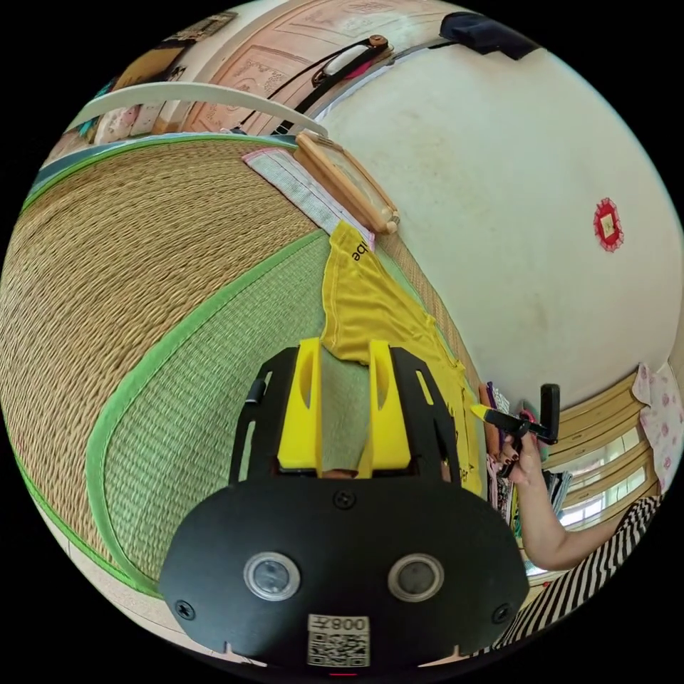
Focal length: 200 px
Comparing the point at (197,364) and the point at (432,321), the smaller distance from the camera belongs to the point at (197,364).
Comparing the point at (233,314) with the point at (269,179), the object at greater depth is the point at (269,179).
The 3D distance between the point at (269,179) and the point at (233,314) comes to 408 millimeters.
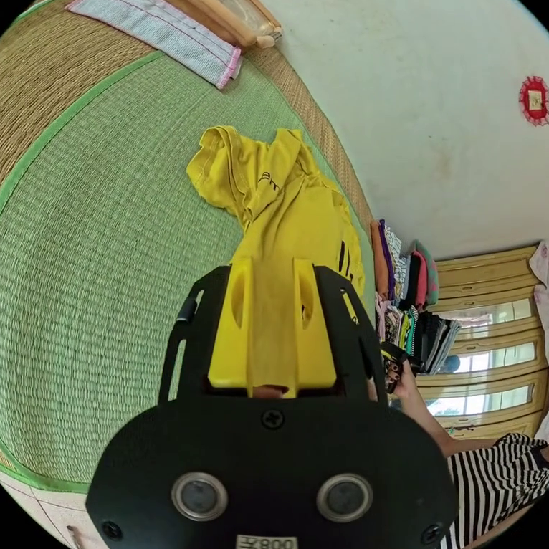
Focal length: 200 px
Comparing the point at (163,287) and the point at (395,296), the smaller distance from the camera belongs to the point at (163,287).
Comparing the point at (338,93) with the point at (180,139), the object at greater depth is the point at (338,93).
The 3D distance between the point at (350,132) and the point at (180,139) comes to 1174 millimeters.
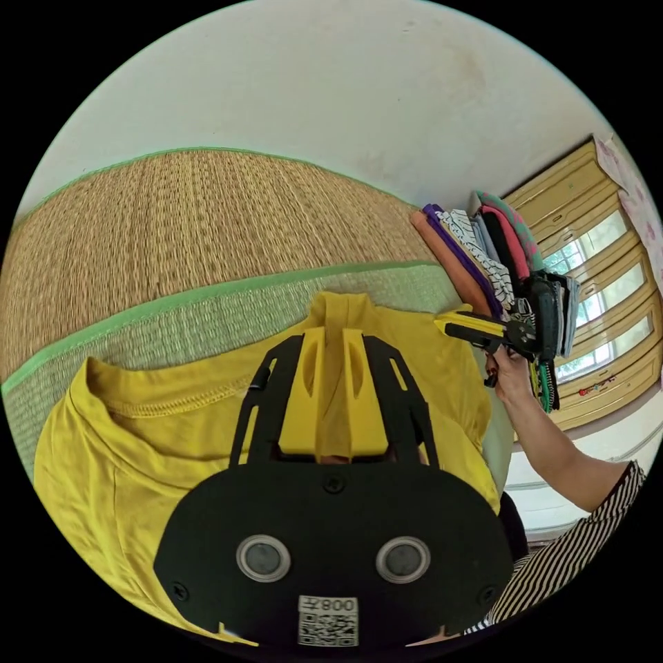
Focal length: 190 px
Comparing the point at (364,184) and the point at (329,202), the smaller distance from the camera belongs to the point at (329,202).
Comparing the point at (333,168) with the point at (184,215), the object at greater depth is the point at (333,168).
The 3D distance between the point at (213,233) and the point at (329,202) comes to 327 millimeters.
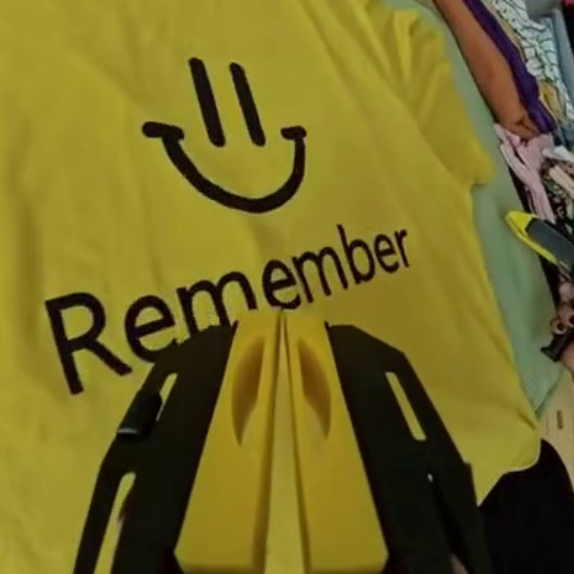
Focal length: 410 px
Comparing the point at (444,257) and the point at (374,282), the smaller distance from the camera belongs to the point at (374,282).
Comparing the point at (234,31) with the point at (482,425), the object at greater depth is the point at (482,425).
The 3D distance between the point at (63,484) and the point at (218,40) comes to 448 millimeters.
